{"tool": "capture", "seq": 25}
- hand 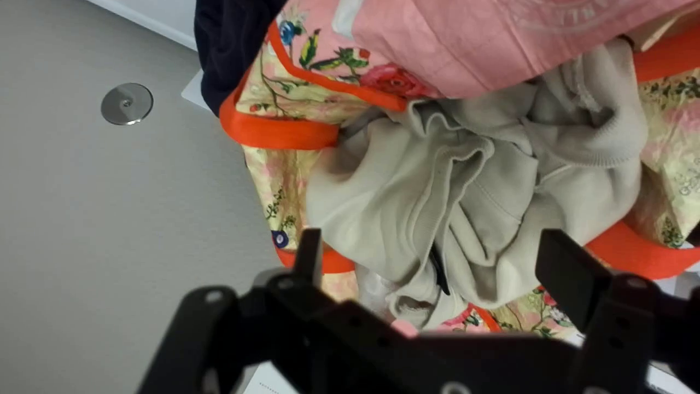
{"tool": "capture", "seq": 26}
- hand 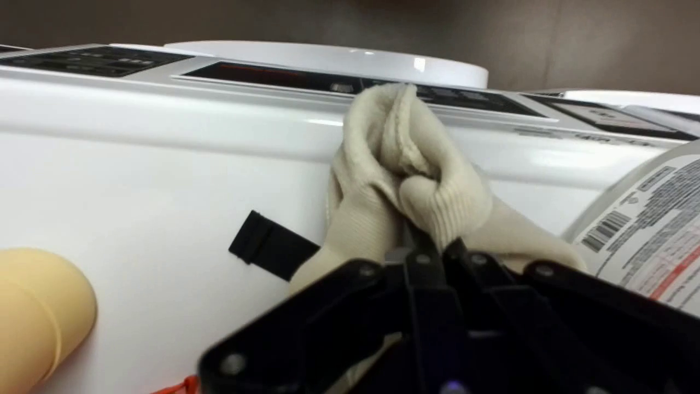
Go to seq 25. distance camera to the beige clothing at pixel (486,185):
30.5cm
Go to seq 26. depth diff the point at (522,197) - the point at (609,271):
5.0cm
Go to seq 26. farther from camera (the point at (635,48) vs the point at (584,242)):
the point at (635,48)
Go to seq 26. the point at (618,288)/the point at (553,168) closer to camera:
the point at (618,288)
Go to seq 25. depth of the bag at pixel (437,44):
19.3cm
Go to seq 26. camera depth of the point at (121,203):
29.7cm
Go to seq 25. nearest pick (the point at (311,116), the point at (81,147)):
the point at (311,116)
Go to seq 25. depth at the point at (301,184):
38.5cm
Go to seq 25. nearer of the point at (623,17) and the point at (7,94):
the point at (623,17)
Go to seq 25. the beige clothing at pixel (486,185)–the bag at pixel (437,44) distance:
14.3cm
